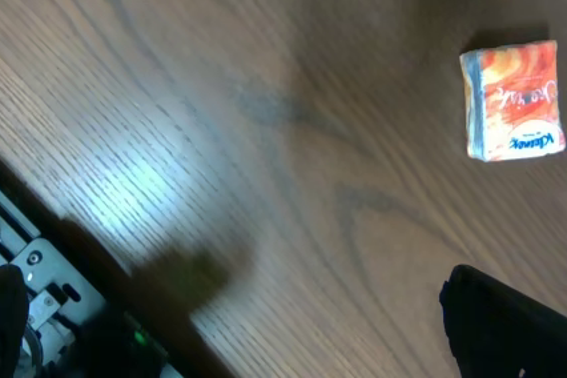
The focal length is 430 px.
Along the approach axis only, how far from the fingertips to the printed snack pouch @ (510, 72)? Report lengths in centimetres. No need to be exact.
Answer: about 19 centimetres
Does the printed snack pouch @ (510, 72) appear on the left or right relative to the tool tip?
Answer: right
